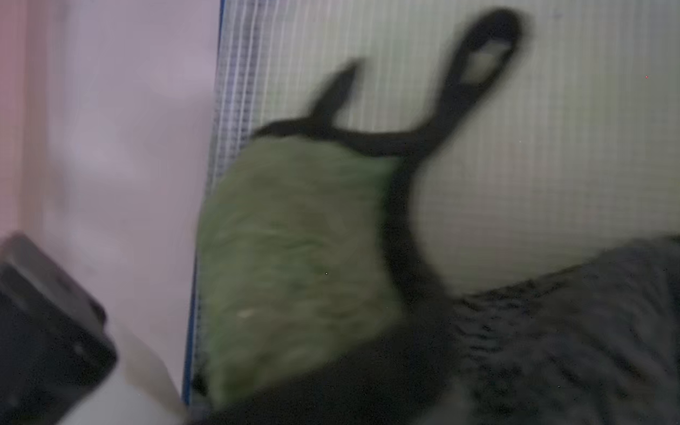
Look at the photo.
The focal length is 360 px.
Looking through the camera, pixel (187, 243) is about 12 cm away.
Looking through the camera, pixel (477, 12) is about 12 cm away.
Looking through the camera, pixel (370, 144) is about 11 cm away.
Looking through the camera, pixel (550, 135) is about 12 cm away.
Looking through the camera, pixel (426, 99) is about 12 cm away.
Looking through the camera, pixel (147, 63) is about 13 cm away.
